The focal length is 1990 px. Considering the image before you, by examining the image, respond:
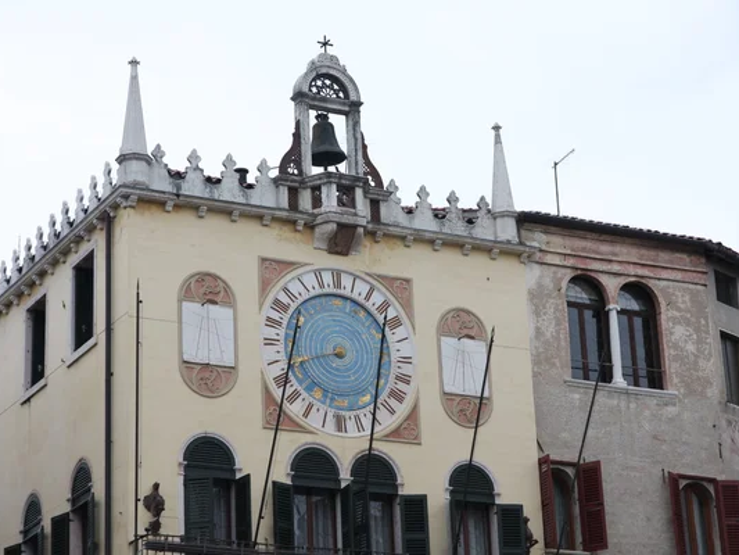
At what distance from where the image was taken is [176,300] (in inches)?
1250

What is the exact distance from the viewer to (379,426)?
32846 mm

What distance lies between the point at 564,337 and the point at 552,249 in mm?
1644

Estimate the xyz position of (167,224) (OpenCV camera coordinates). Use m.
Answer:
(-3.28, -0.86, 32.13)

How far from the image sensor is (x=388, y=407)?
33097 millimetres

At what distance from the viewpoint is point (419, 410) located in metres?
33.4

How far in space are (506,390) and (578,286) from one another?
9.29 ft

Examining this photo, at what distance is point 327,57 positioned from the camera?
34.7 m

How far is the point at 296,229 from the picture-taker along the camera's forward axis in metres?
33.3

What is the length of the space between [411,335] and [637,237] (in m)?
5.31

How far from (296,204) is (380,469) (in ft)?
15.4

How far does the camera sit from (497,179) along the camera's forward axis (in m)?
35.6

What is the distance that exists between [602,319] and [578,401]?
6.03 feet

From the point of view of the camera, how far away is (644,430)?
35.4 meters

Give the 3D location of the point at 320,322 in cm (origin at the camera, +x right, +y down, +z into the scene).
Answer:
(-81, 75, 3303)

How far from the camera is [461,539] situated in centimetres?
3320

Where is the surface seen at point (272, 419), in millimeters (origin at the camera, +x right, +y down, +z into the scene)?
(-1560, 2285, 31910)

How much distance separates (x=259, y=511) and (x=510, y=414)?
213 inches
